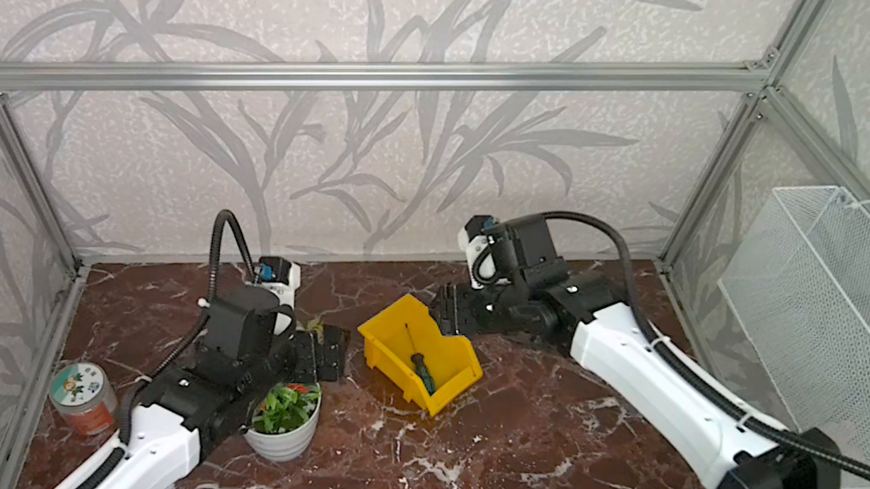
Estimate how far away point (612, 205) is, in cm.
119.7
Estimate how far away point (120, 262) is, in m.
1.24
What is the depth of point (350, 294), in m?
1.19
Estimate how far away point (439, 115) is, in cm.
104.5
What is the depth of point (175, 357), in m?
0.63
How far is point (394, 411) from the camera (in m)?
1.02
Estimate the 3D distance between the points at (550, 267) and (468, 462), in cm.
41.1
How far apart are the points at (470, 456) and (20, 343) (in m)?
0.80
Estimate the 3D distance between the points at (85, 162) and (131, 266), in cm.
21.5
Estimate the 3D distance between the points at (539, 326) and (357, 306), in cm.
57.2
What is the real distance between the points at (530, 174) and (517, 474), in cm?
53.6
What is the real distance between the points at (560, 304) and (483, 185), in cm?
60.3
